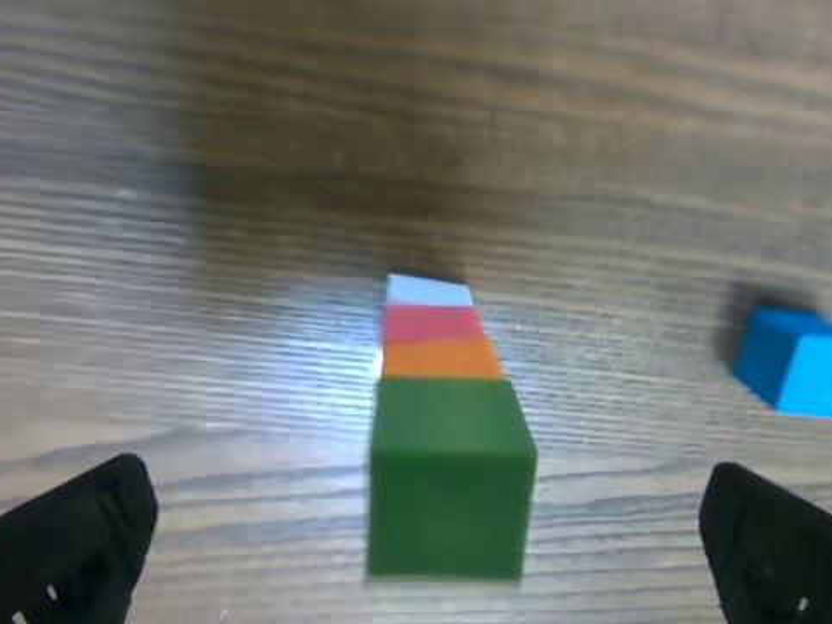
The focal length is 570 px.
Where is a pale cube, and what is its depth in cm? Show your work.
Position in the image: (427, 290)
Opposite edges: (386, 288), (468, 292)
Span in the image = √((468 − 386)² + (292 − 288)²) = 82 px
Real span ≈ 2.5 cm
Depth = focal length × real span / span in the image = 570 × 2.5 / 82 = 17.4 cm
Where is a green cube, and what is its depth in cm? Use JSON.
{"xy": [451, 472], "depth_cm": 8.5}
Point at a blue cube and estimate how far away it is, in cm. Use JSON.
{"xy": [812, 363], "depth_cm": 16.8}
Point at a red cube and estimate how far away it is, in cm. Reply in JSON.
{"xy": [429, 325], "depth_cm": 14.4}
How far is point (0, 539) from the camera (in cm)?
7.1
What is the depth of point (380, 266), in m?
0.182
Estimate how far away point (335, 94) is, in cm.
16.6
